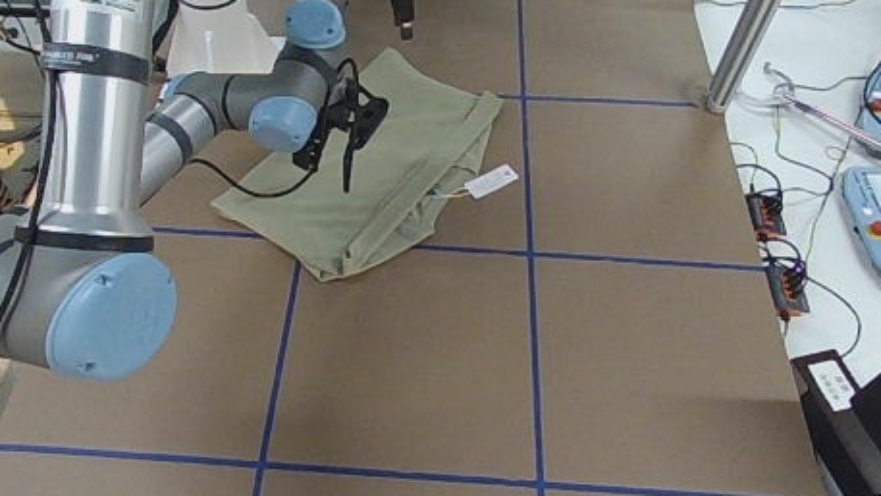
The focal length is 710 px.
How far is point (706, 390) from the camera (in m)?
1.09
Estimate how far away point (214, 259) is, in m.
1.22
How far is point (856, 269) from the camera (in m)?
1.34
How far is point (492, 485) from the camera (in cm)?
100.5
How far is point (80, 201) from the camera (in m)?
0.60
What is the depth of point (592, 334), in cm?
114.6
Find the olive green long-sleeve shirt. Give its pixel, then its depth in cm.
(430, 145), 136.3 cm
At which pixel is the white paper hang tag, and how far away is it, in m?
(492, 180), 1.329 m
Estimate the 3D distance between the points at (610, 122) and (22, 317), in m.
1.15
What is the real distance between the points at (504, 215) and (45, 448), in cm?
82.7
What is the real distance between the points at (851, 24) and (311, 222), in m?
1.48
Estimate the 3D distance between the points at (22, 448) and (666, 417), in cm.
94.5
